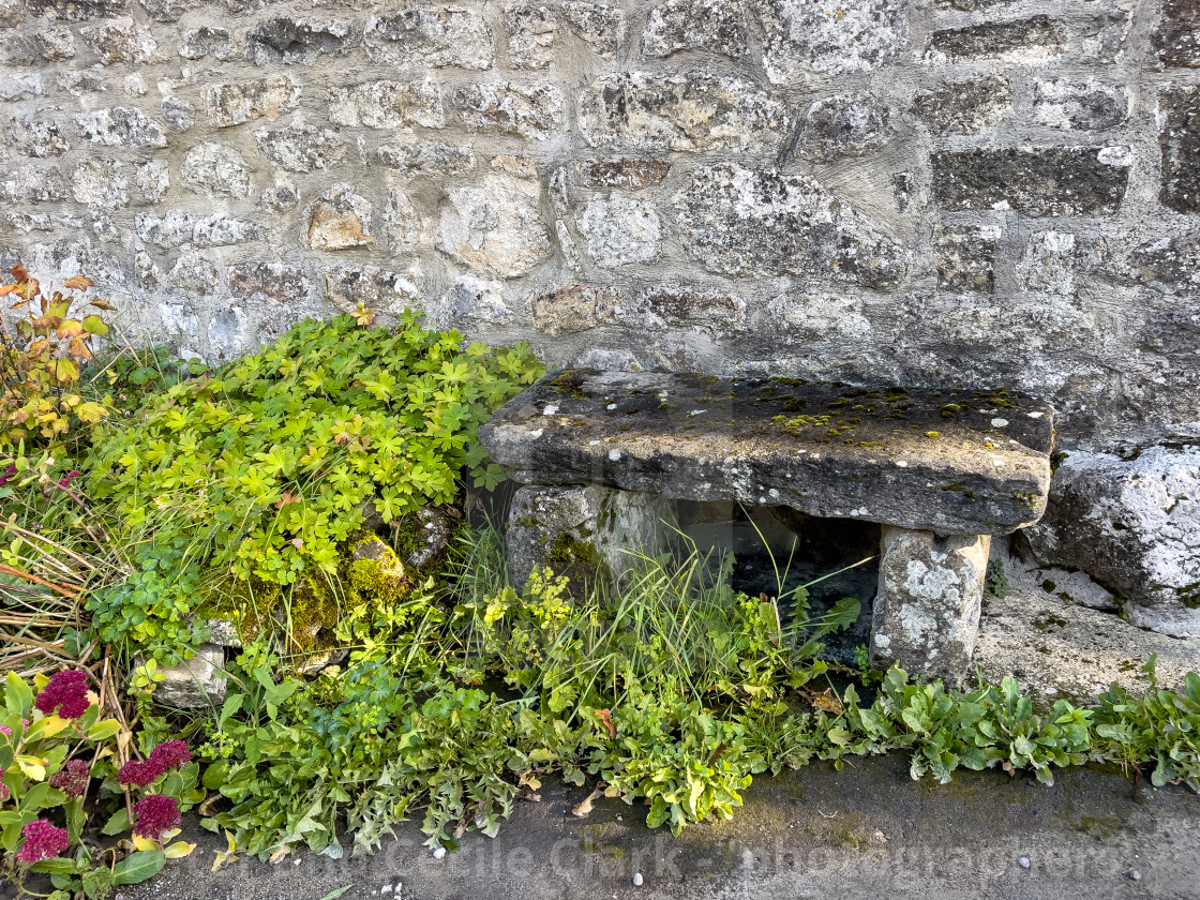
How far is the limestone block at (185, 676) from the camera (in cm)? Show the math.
Opposite edges: (154, 692), (225, 691)
True size: about 18.7 cm
Size in pixels = sqrt((225 - 154)^2 + (692 - 691)^2) = 71 px
Focal length: about 790 px
Depth = focal length * true size / size in pixels = 790 * 18.7 / 71 = 208.1 cm
